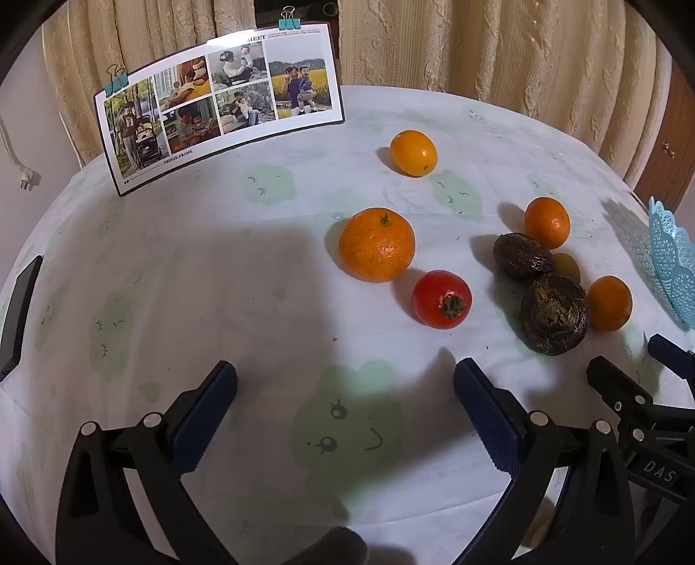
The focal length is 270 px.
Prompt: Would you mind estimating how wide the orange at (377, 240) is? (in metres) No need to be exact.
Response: 0.04 m

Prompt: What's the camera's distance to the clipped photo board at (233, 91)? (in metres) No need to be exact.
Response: 0.22 m

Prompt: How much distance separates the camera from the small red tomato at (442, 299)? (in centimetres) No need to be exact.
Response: 11 cm

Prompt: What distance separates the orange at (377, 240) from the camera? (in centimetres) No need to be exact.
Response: 12 cm

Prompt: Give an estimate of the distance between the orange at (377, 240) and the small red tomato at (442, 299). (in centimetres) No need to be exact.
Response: 4 cm

